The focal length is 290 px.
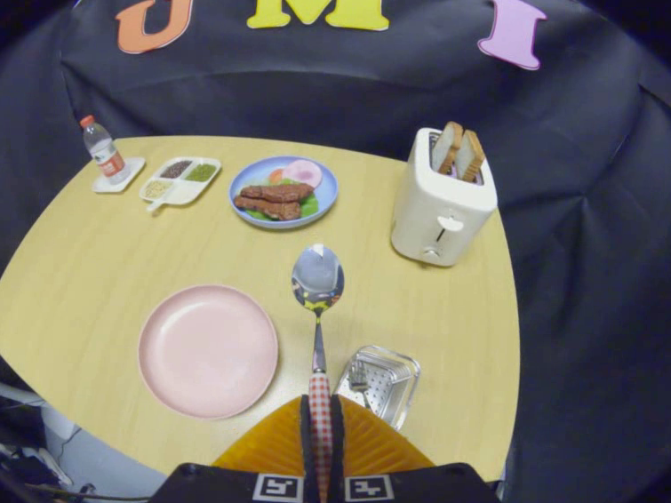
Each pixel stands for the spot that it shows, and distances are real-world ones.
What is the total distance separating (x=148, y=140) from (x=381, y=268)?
79.5 centimetres

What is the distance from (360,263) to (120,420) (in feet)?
1.533

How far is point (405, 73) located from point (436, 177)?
0.421 meters

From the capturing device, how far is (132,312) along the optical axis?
1.168ft

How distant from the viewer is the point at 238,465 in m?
0.063

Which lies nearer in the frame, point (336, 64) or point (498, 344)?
point (498, 344)

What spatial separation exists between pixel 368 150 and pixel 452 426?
2.447 feet

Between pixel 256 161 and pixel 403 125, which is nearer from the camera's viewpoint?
pixel 256 161

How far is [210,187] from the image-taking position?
541 millimetres

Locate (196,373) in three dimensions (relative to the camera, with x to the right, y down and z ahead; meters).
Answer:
(-0.182, 0.178, 0.308)

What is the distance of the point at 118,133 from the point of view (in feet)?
2.366

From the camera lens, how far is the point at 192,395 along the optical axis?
0.286 metres

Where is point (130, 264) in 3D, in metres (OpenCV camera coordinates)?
(-0.364, 0.016, 0.414)

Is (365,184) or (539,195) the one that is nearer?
(365,184)

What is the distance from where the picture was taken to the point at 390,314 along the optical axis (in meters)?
0.401

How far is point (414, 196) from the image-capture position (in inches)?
14.80

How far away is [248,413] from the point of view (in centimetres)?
28.4

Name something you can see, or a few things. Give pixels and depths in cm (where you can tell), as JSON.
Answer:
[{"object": "wire holder", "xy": [387, 377]}, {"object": "pink plate", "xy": [207, 350], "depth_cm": 33.3}, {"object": "spoon", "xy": [317, 283], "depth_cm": 19.6}, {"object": "table", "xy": [92, 243], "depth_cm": 43.5}]
